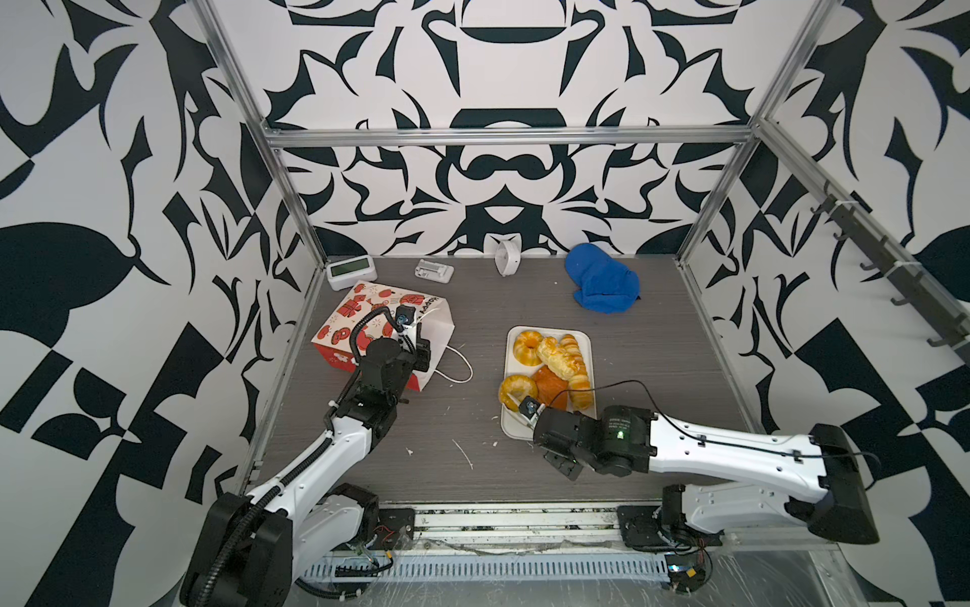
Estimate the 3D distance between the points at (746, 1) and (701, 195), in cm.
47.4
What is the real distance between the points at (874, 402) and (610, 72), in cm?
80.8
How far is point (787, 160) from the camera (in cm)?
81.7
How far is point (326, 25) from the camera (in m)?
0.79
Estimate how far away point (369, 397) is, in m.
0.64
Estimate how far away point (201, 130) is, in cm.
75.6
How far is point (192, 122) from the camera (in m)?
0.74
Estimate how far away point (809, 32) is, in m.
0.77
